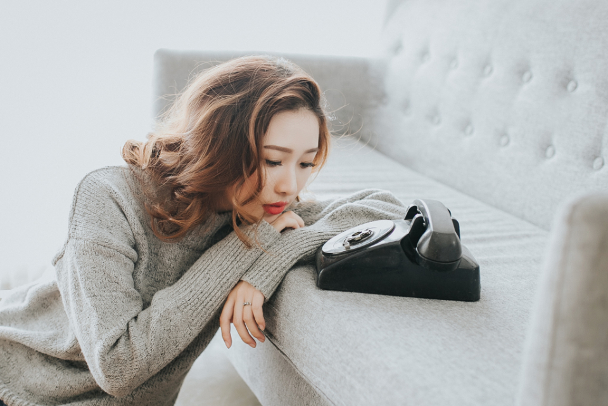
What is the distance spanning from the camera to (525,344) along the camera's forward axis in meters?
0.44

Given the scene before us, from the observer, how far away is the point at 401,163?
5.94 feet

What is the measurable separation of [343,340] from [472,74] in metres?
1.19

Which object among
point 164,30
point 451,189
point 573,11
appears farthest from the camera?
point 164,30

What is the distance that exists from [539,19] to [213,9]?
127 cm

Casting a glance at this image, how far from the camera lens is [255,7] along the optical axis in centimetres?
204

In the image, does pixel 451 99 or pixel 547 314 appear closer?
pixel 547 314

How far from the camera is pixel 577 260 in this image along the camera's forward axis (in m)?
0.39

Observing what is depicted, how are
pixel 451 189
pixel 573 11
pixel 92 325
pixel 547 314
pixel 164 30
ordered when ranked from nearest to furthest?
pixel 547 314
pixel 92 325
pixel 573 11
pixel 451 189
pixel 164 30

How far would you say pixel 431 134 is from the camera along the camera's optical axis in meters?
1.66

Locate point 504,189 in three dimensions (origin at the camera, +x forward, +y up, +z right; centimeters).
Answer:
(138, 4, 61)

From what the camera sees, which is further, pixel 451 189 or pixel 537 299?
pixel 451 189

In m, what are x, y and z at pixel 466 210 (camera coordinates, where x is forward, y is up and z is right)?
(1.31, -0.02, 0.47)

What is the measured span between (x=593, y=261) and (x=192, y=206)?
2.09ft

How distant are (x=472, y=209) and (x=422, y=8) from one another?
2.95 ft

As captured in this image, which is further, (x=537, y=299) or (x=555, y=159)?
(x=555, y=159)

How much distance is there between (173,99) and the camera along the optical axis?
5.16ft

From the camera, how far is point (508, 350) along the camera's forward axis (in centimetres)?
59

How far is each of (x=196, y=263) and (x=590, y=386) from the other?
0.59 meters

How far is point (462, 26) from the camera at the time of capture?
157 centimetres

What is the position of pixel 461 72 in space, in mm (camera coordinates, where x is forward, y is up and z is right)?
(1549, 446, 537)

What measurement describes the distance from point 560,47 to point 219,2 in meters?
1.35

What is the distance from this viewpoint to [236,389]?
4.00 ft
